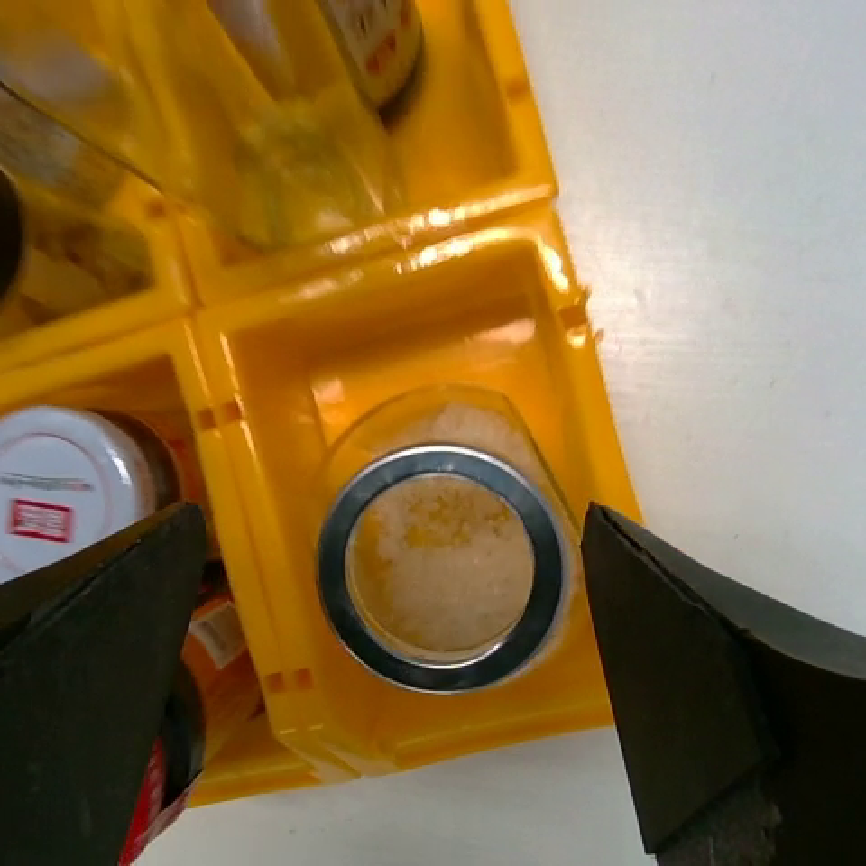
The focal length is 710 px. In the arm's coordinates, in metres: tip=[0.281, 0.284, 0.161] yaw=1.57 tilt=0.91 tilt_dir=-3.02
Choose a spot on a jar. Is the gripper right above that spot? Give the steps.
Jar: at (55, 479)
Where the gripper would land: (425, 507)
Gap right in the picture ~ -0.114 m
Gap up in the picture ~ 0.007 m
Picture right, in the arm's axes = (cos(yaw), sin(yaw)) = (cos(1.57), sin(1.57)) = (0.001, 1.000)
Picture up, in the arm's axes = (-sin(yaw), cos(yaw)) = (-1.000, 0.001)
Move = gap right * picture right + gap up * picture up = -0.114 * (0.001, 1.000) + 0.007 * (-1.000, 0.001) = (-0.007, -0.114) m
New position = tip + move = (0.281, 0.284) + (-0.007, -0.114) = (0.274, 0.170) m
Length of the move = sqrt((-0.007)**2 + (-0.114)**2) = 0.114 m
Lined up (within 0.02 m)? 0.114 >= 0.02, so no
